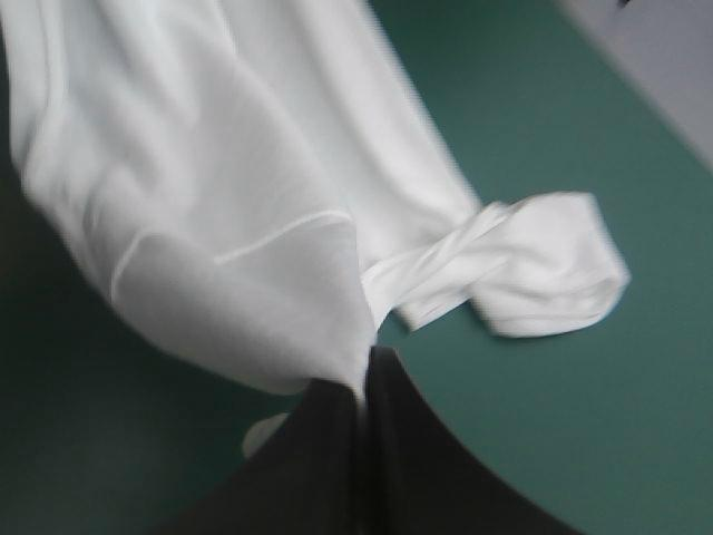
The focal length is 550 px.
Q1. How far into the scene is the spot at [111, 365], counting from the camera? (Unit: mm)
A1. 365mm

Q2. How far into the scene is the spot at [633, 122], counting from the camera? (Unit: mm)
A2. 589mm

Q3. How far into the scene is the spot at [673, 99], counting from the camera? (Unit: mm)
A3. 1865mm

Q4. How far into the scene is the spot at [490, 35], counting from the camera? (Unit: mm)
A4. 569mm

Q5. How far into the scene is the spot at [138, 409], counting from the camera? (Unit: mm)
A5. 360mm

